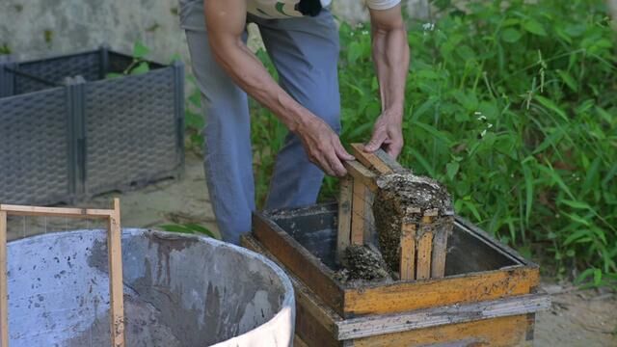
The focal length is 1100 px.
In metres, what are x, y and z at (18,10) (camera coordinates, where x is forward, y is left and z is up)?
(5.15, 1.35, 0.76)

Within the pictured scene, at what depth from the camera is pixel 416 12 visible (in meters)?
5.94

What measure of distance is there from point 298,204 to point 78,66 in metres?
1.78

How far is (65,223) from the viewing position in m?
4.59

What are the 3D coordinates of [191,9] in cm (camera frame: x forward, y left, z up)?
(354, 38, 53)

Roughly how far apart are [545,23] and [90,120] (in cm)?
216

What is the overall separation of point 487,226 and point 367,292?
5.16 ft

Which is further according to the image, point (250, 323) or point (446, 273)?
point (446, 273)

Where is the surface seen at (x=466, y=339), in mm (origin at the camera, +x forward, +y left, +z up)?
(3016, -431, -454)

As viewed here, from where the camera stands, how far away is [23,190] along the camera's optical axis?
4.60 meters

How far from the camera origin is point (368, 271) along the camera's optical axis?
3.12 metres

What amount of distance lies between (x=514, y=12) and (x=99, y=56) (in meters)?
1.96

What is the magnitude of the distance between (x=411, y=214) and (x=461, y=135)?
64.3 inches

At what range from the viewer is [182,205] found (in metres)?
4.89

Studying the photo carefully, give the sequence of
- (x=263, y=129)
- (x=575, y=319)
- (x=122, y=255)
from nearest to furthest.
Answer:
(x=122, y=255)
(x=575, y=319)
(x=263, y=129)

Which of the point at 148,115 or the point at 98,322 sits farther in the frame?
the point at 148,115

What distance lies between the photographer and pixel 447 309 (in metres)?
2.93

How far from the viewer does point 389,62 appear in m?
3.66

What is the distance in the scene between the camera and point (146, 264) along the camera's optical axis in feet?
9.43

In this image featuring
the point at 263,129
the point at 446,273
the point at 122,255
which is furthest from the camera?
the point at 263,129

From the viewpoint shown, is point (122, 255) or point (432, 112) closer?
point (122, 255)

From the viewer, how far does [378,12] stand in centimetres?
359

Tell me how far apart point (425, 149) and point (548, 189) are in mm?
600
